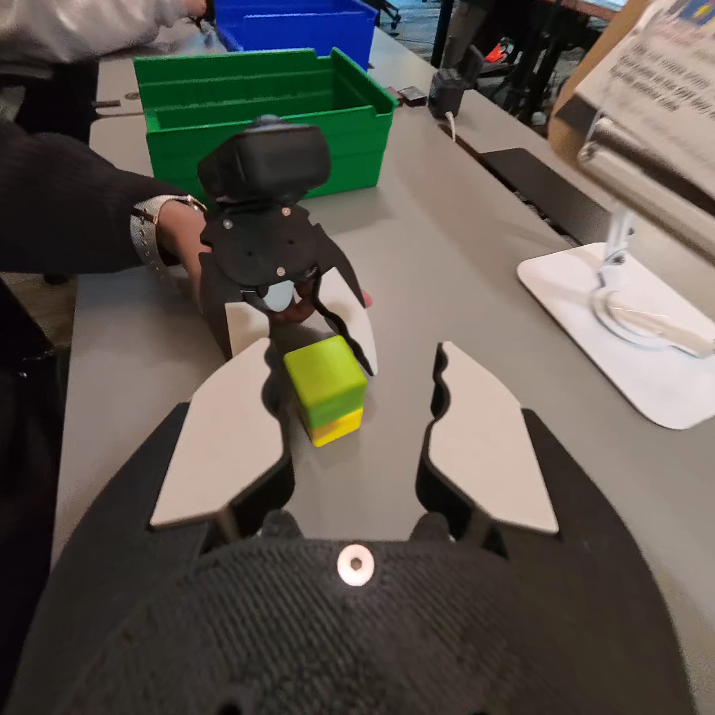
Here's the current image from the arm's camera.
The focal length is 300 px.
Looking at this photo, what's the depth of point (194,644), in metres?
Approximately 0.04 m.
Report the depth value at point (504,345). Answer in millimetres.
The camera is 308 mm from point (504,345).
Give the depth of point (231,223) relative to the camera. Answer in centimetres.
It's roughly 19 cm from the lens.
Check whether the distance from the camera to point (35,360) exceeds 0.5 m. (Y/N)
N.
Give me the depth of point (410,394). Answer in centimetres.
Somewhere near 27 cm.
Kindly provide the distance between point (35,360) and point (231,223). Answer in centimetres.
Best guess: 31 cm.
